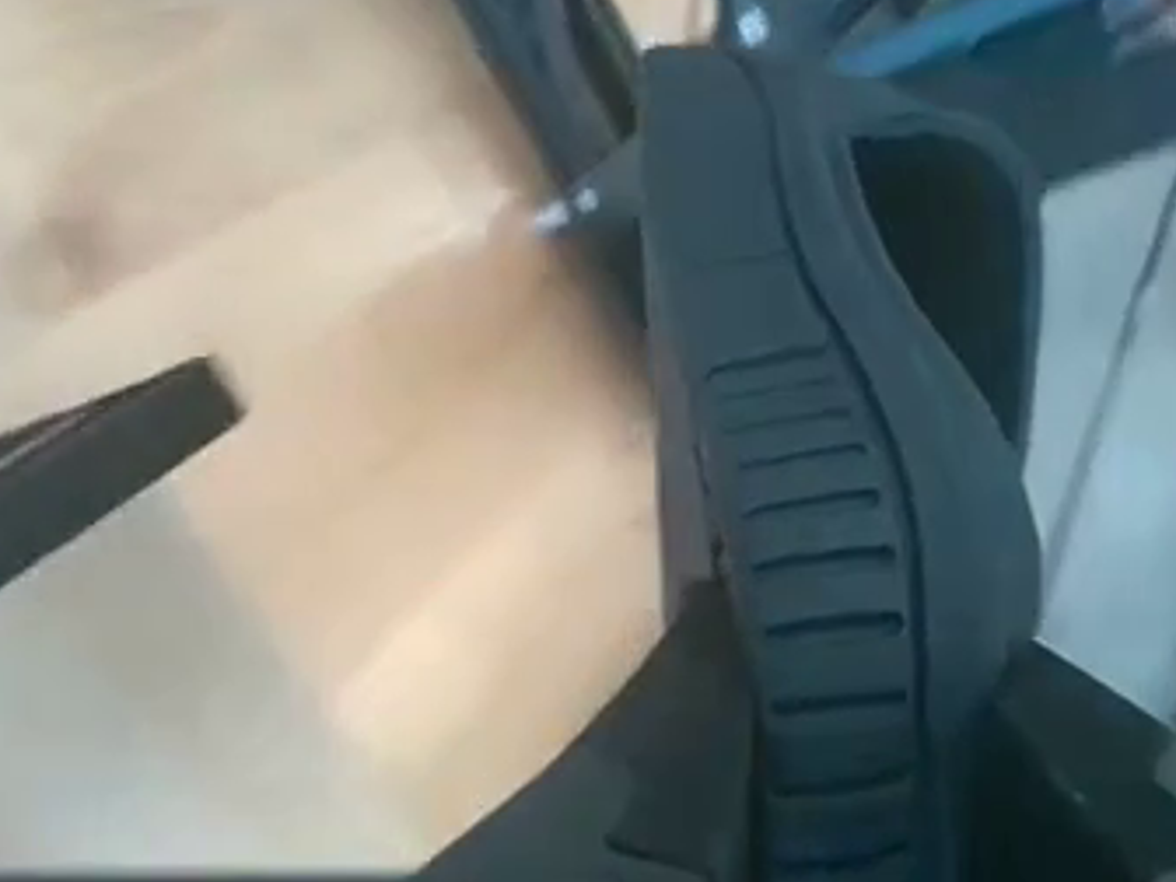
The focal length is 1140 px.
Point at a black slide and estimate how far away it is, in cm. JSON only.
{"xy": [845, 435], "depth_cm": 9.5}
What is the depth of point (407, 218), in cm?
43.2
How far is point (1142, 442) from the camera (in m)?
3.002
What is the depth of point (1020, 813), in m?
0.068
